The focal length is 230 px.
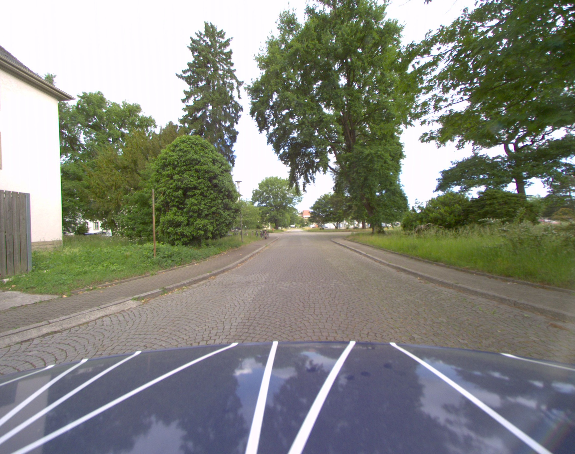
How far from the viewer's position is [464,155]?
483 centimetres

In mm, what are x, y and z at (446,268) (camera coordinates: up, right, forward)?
(-1388, 5324, 8021)

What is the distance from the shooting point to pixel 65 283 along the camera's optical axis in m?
5.86

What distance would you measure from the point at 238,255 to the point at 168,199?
4.93 m

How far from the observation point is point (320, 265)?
9.68 m

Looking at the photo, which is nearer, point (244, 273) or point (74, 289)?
point (74, 289)

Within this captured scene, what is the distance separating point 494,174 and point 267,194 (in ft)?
182

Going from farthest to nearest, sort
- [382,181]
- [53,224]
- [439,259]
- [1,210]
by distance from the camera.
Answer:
[382,181] > [53,224] > [439,259] > [1,210]

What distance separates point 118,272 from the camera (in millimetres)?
6981

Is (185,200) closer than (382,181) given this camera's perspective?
Yes

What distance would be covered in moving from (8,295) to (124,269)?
8.17 feet

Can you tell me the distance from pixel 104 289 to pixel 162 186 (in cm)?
749

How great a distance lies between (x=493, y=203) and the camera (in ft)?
49.1

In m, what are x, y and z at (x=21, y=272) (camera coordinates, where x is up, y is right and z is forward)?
(-1.31, -7.75, 6.21)

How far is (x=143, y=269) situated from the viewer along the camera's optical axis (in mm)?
7385

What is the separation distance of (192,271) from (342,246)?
12325mm

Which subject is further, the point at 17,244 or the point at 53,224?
the point at 53,224

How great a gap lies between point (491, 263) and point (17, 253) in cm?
1405

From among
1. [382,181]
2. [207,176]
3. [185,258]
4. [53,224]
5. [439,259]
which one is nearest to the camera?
[439,259]

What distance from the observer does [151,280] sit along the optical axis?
23.3 feet

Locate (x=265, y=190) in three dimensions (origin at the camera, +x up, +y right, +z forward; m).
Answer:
(10.91, -7.14, 68.89)

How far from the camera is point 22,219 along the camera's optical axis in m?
6.29

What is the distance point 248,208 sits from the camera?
2179 inches
